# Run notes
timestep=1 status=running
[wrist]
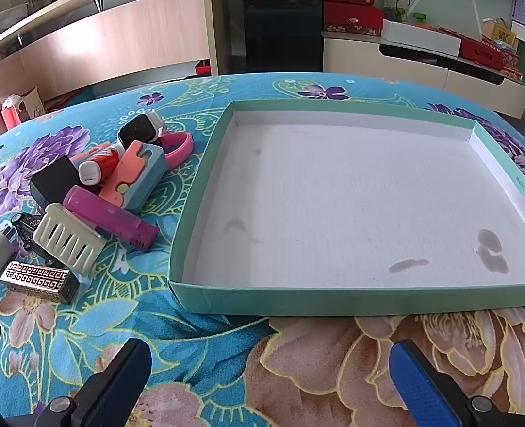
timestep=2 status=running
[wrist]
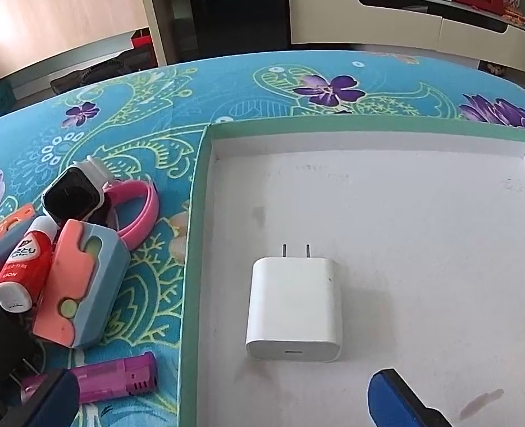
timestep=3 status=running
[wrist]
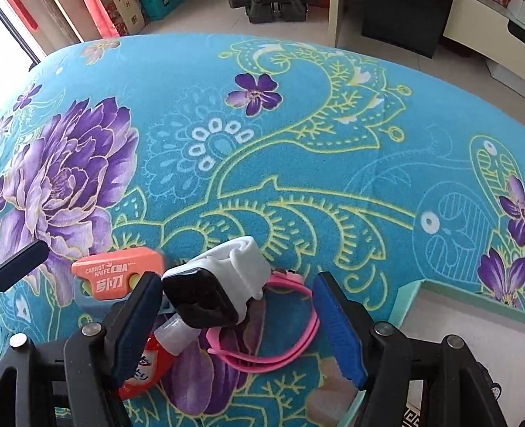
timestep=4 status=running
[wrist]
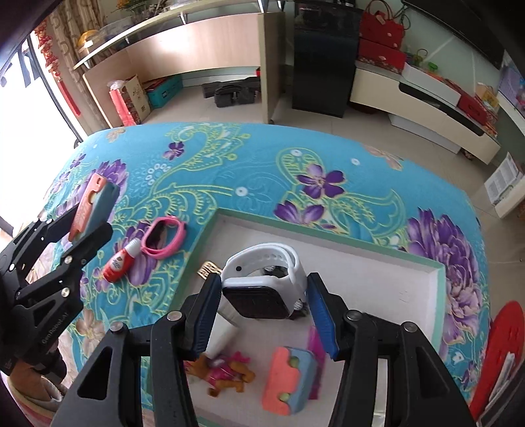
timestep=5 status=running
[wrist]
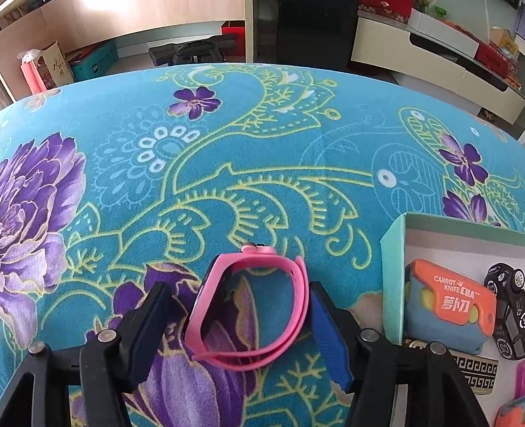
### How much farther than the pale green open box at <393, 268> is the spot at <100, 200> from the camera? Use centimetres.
3.1

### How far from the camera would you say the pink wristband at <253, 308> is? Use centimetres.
11.7

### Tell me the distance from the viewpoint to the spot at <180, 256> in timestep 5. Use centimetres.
12.7

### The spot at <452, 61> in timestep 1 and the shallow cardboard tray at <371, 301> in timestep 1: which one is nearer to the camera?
shallow cardboard tray at <371, 301> in timestep 1

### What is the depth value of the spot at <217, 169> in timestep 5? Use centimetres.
15.3

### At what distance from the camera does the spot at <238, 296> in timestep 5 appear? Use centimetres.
12.0

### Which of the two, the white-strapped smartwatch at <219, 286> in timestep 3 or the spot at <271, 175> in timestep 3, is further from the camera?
spot at <271, 175> in timestep 3

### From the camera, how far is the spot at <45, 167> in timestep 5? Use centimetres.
15.6

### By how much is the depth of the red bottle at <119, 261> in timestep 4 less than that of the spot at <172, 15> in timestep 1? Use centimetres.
93.4

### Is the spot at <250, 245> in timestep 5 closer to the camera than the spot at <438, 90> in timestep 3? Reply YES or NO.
YES

